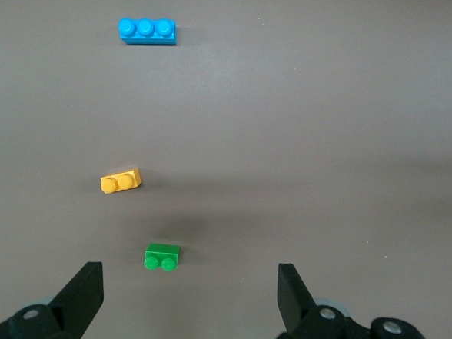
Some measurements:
Best lateral move for the gripper to line up with the green brick seen at (163, 256): left.
The gripper lines up with the block seen at (144, 31) by moving to the left.
In this shot, the vertical image direction of the block seen at (144, 31) with respect to the green brick seen at (163, 256) is up.
